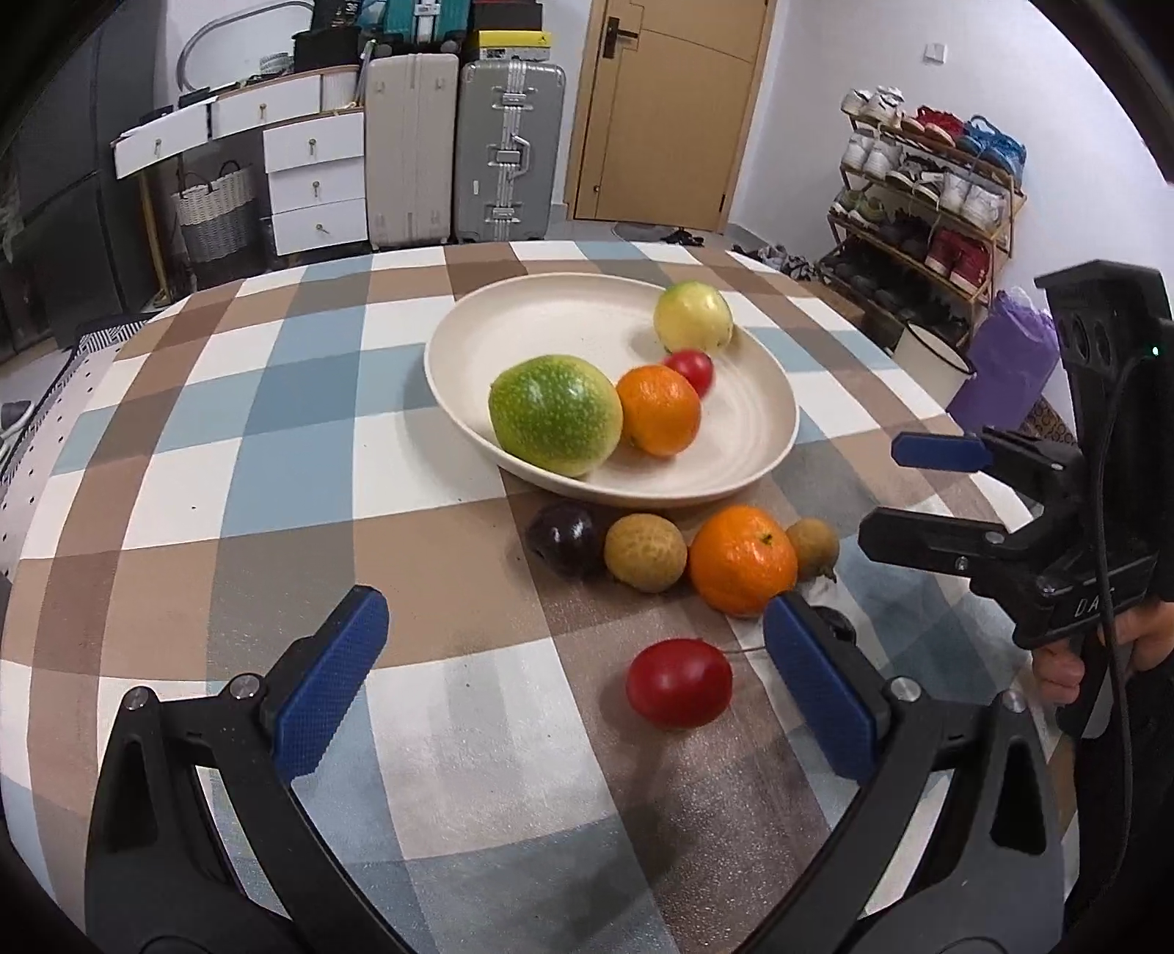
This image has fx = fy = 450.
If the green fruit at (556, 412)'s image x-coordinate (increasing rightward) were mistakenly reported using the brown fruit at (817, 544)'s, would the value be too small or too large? too large
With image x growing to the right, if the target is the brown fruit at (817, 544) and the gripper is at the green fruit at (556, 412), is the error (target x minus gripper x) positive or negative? positive
